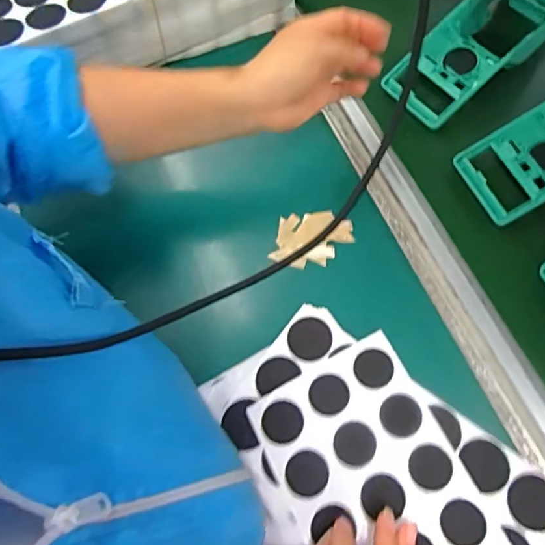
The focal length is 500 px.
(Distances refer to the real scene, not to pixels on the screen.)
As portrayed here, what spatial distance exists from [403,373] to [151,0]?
0.40 meters

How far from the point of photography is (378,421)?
1.197 feet

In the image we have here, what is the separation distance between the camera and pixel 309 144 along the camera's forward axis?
1.610 feet

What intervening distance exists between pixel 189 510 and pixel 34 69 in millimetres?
297

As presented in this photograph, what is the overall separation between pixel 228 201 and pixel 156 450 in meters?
0.25

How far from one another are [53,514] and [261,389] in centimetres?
18.1

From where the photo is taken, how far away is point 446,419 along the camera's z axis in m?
0.36

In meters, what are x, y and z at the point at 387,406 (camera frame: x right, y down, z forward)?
(0.084, 0.096, 0.367)

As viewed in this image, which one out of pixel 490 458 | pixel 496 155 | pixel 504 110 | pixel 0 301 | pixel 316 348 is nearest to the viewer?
pixel 0 301

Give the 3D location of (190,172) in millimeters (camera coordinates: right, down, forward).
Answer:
(-79, -100, 497)

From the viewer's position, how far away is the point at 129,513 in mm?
265

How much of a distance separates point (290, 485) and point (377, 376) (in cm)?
9.4

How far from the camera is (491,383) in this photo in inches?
15.19

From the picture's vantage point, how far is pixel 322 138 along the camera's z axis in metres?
0.49

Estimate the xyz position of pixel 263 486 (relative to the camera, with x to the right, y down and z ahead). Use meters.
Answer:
(-0.004, 0.145, 0.368)

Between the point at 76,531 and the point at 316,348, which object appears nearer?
the point at 76,531

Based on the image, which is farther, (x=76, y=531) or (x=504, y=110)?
(x=504, y=110)

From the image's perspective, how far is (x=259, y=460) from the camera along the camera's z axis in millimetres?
371

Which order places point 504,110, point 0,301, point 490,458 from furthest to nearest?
point 504,110 > point 490,458 > point 0,301

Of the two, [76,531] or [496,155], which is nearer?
[76,531]

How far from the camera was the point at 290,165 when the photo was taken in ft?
1.61

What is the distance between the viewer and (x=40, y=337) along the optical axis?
268mm

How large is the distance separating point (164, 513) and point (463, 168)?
36.3cm
